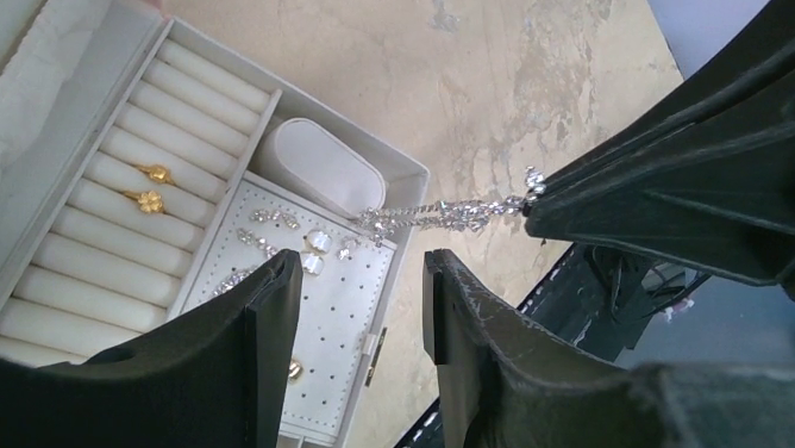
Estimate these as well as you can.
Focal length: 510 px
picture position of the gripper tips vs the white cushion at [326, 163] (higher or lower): lower
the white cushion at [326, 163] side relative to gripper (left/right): left
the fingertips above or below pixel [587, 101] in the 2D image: below
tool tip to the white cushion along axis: 11 centimeters
